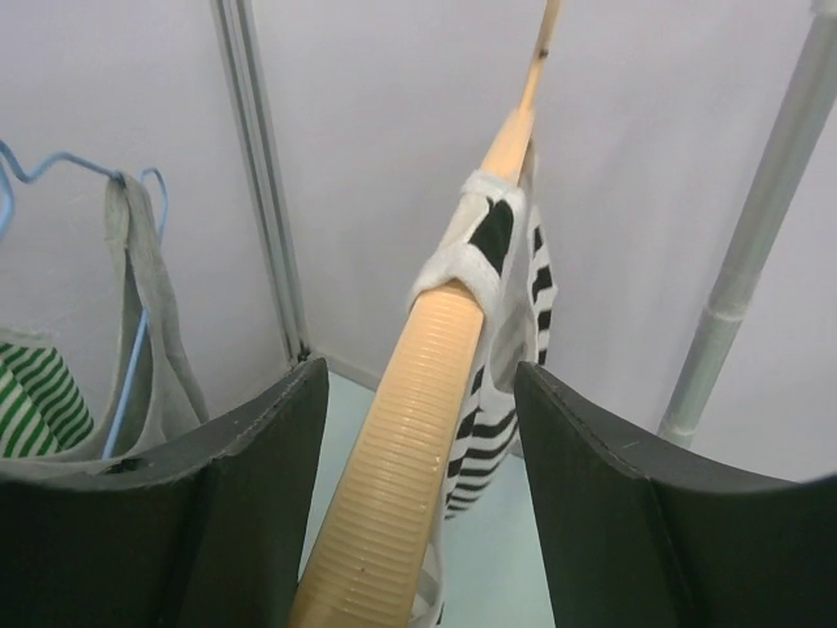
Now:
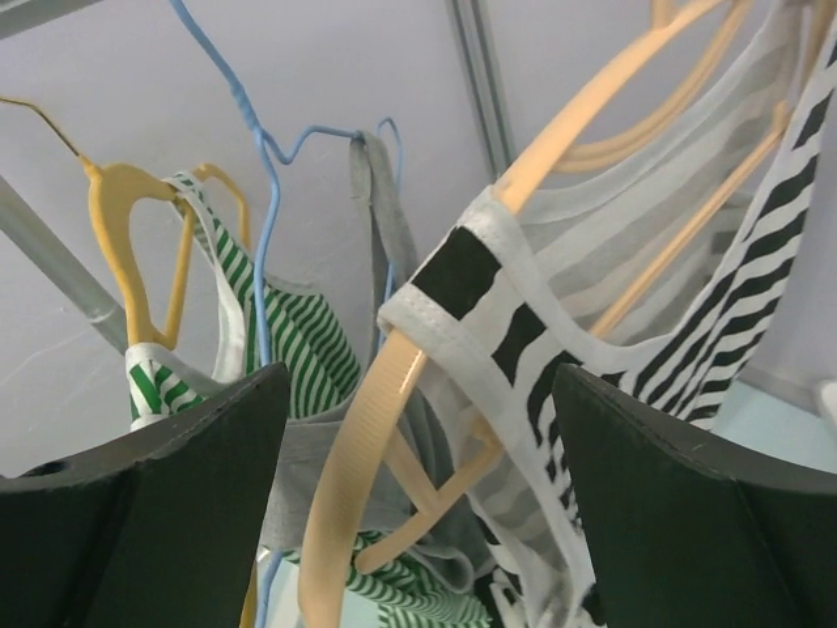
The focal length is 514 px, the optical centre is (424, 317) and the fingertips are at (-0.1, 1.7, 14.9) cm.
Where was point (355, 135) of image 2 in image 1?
[113, 175]
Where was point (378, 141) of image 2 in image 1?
[141, 187]
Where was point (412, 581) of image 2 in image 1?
out of view
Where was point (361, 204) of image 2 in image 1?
[115, 246]
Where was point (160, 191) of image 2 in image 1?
out of view
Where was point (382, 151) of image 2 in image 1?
[144, 196]
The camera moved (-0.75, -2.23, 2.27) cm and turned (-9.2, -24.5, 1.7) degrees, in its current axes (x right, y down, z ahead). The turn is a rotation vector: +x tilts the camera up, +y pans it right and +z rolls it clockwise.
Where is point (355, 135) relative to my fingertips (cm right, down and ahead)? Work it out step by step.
Match in image 1: (113, 175)
Lens distortion: small
With the camera's turn undone = (113, 175) rotated by (9.2, 24.5, -1.7) degrees = (351, 114)
Parallax in y = 114 - 135 = -21 px
Pixels from centre = 114 - 317 = -203 px
Depth = (focal length * move down - pixels from centre * move ahead) / parallax = (514 * (-2.23) - (-203) * 2.27) / (-21) = (-1146.22 - (-460.81)) / (-21) = -685.41 / (-21) = 32.6 cm
Right of the camera = (x - centre x) * depth / focal length = (355 - 424) * 32.6 / 514 = -4.4 cm
Down from the camera = (y - centre y) * depth / focal length = (135 - 317) * 32.6 / 514 = -11.5 cm
Offset = (right, down, depth) - fingertips = (-4.4, -11.5, 32.6) - (-0.1, 1.7, 14.9) = (-4.3, -13.2, 17.7) cm
Between the fingers? no
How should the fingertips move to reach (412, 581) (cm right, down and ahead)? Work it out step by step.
Match in image 1: out of view, so can't triangulate
Estimated depth: about 35.4 cm
Right of the camera: about -0.8 cm
Down from the camera: about 18.4 cm
Offset = (right, down, depth) - fingertips = (-0.8, 18.4, 35.4) - (-0.1, 1.7, 14.9) = (-0.7, 16.7, 20.5) cm
Between the fingers? no
